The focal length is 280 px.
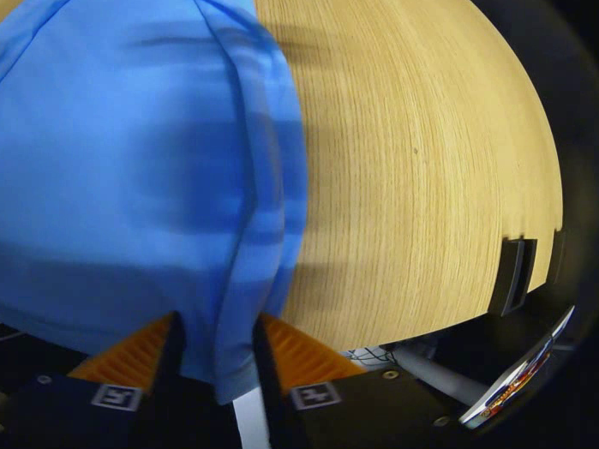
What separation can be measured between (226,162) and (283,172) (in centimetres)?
3.0

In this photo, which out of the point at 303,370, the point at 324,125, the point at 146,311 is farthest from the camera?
the point at 324,125

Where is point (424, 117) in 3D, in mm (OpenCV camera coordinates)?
(97, -81, 172)

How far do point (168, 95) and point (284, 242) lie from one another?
11.0 cm

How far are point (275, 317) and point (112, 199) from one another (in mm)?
112

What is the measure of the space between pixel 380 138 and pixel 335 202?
2.21 inches

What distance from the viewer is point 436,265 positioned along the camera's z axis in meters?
0.172

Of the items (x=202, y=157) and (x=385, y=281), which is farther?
(x=385, y=281)

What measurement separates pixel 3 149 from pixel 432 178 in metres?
0.286

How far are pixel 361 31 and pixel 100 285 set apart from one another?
0.888ft

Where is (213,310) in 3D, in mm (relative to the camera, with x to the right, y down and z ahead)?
(-42, 52, 134)

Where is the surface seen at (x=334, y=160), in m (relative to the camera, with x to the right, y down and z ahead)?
(0.021, -0.039, 0.151)

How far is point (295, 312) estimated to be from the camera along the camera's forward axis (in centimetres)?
14.6

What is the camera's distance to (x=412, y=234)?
6.50 inches

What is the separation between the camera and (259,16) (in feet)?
0.469

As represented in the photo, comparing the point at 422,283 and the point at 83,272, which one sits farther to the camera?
the point at 422,283

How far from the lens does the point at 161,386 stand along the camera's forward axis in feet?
0.243

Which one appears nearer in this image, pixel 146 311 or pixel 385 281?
pixel 146 311

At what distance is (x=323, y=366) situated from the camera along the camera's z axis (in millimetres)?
99

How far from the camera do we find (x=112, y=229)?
4.62 inches

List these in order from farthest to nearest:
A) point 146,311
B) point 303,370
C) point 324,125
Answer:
point 324,125 → point 146,311 → point 303,370

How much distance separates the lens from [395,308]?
16.4 centimetres

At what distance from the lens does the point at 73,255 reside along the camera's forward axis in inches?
4.35
